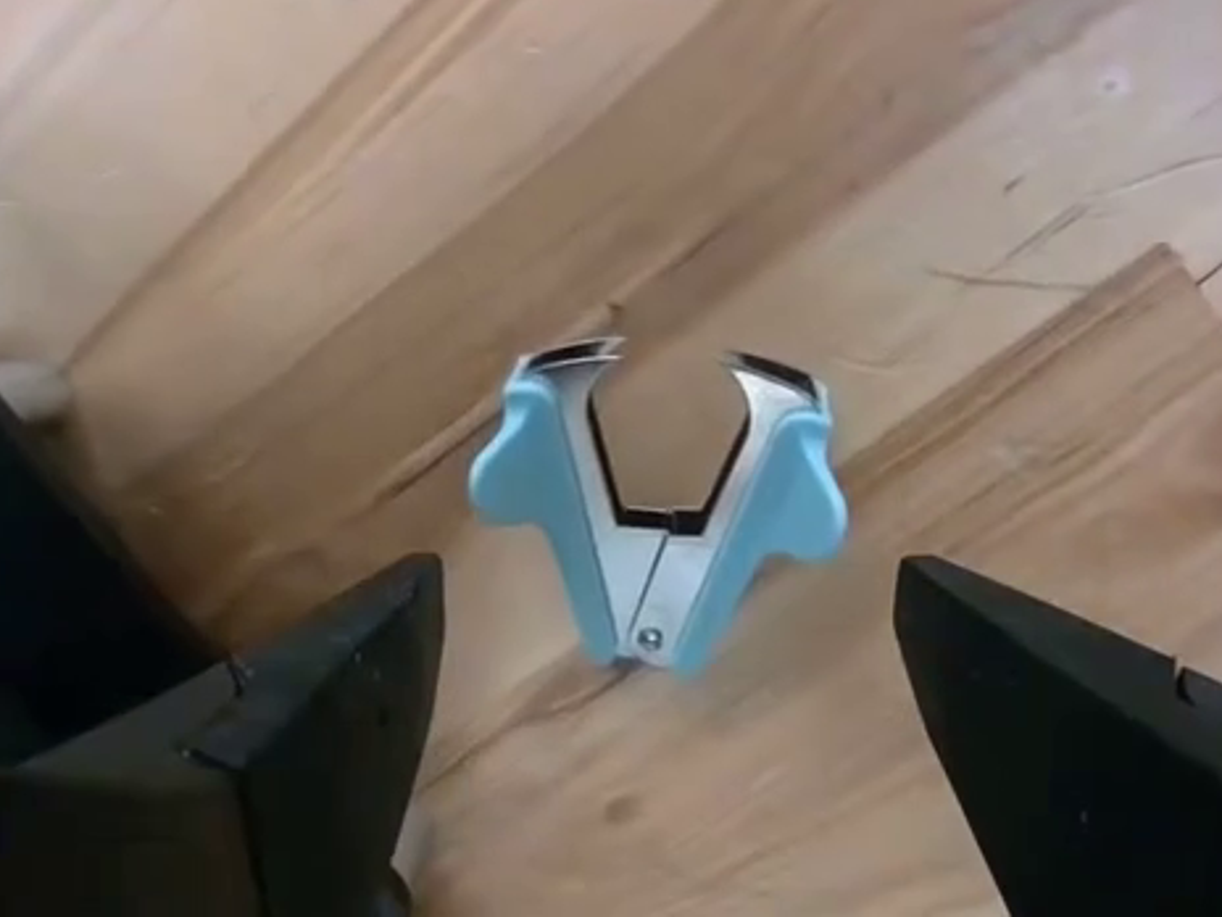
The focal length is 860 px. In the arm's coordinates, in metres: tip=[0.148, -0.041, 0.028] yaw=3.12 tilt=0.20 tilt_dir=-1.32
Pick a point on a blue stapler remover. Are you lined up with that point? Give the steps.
Blue stapler remover: at (657, 562)
Spot straight below the gripper: (665, 555)
Error right in the picture ≈ -0.001 m
Error up in the picture ≈ -0.001 m
Picture right, in the arm's axes = (cos(yaw), sin(yaw)) = (cos(3.12), sin(3.12)) = (-1.000, 0.022)
Picture up, in the arm's axes = (-sin(yaw), cos(yaw)) = (-0.022, -1.000)
Move = error right * picture right + error up * picture up = -0.001 * (-1.000, 0.022) + (-0.001) * (-0.022, -1.000) = (0.001, 0.001) m
Target = tip + move = (0.148, -0.041) + (0.001, 0.001) = (0.149, -0.040) m
Distance to move = sqrt(0.001^2 + 0.001^2) = 0.001 m
Lined up (within 0.02 m)? 0.001 < 0.02, so yes
